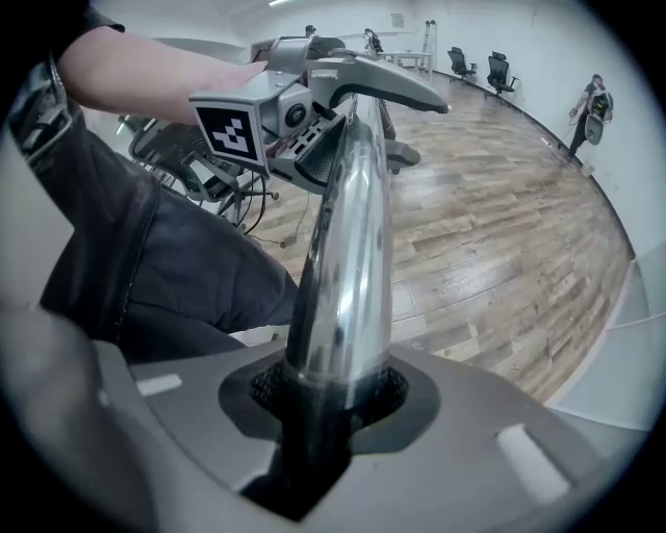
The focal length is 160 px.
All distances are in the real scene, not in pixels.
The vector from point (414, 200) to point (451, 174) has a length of 48.0 cm.
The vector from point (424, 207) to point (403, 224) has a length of 21.1 cm.
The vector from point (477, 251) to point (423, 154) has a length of 97.6 cm.
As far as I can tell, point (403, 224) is 92.7 cm from the camera.
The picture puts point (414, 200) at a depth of 97.6 cm.
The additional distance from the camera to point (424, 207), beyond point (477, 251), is 18.2 cm.
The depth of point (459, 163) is 102.6 cm.
